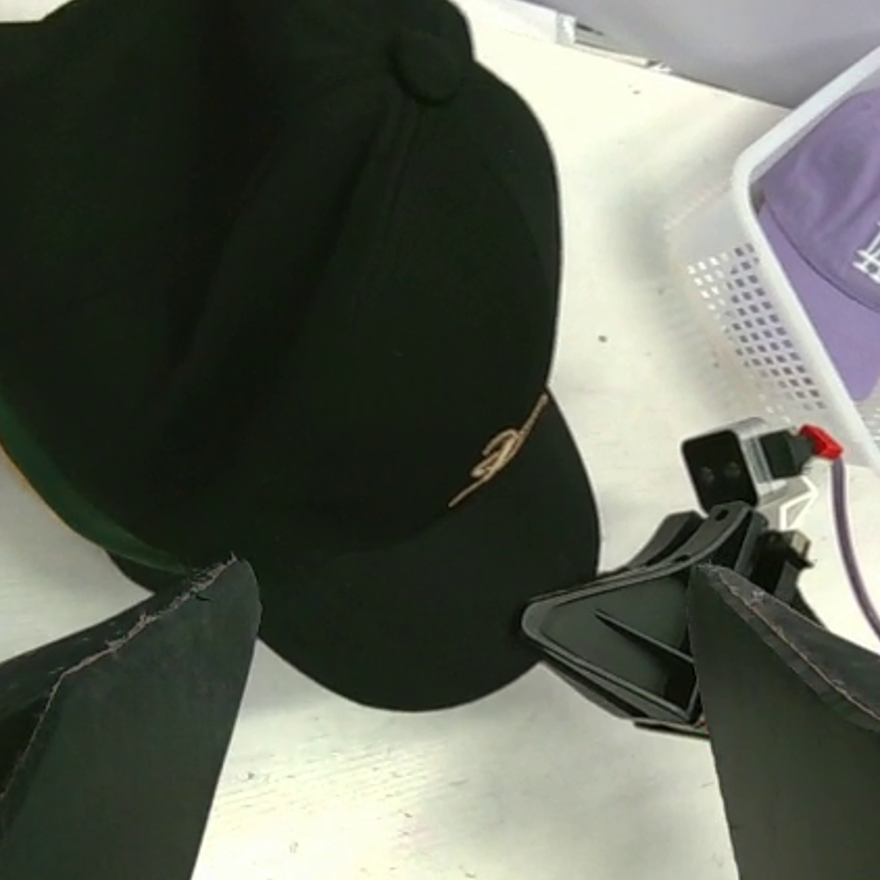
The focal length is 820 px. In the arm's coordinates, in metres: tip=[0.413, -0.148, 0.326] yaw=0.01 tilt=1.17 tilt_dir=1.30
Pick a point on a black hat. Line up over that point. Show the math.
Black hat: at (253, 259)
Spot straight below the gripper: (147, 625)
Offset right in the picture ≈ -0.025 m, ignoring height (the point only appears right of the landing spot because of the viewpoint)
Offset up in the picture ≈ 0.083 m
Picture right, in the arm's axes = (cos(yaw), sin(yaw)) = (cos(0.01), sin(0.01)) = (1.000, 0.010)
Picture up, in the arm's axes = (-sin(yaw), cos(yaw)) = (-0.010, 1.000)
Move = offset right · picture right + offset up · picture up = -0.025 · (1.000, 0.010) + 0.083 · (-0.010, 1.000) = (-0.026, 0.083) m
Goal = tip + move = (0.413, -0.148) + (-0.026, 0.083) = (0.387, -0.065) m
Length of the move = √((-0.026)² + 0.083²) = 0.087 m
Lined up before the move (within 0.02 m)? 0.087 ≥ 0.02, so no
